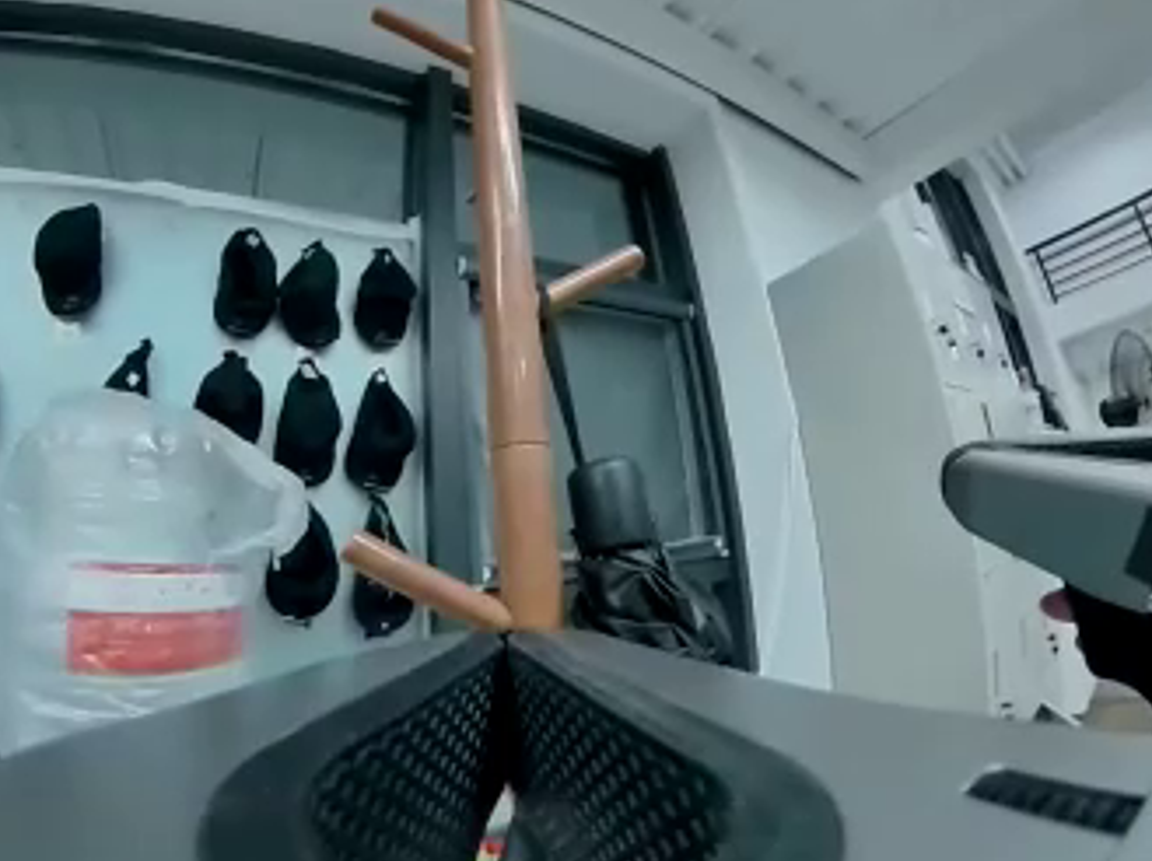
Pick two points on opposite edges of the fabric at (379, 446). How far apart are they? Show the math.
Real span ≈ 21.4 cm
Opposite edges: (366, 487), (397, 394)
Span in pixels = sqrt((397 - 366)^2 + (487 - 394)^2) = 98 px
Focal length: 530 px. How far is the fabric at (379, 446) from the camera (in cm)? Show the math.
Distance from the camera = focal length * real span / span in pixels = 530 * 21.4 / 98 = 115.7 cm
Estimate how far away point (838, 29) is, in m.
1.655
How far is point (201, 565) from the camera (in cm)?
44.2
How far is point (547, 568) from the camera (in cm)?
24.4
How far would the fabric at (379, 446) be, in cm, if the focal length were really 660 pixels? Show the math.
Distance from the camera = focal length * real span / span in pixels = 660 * 21.4 / 98 = 144.1 cm
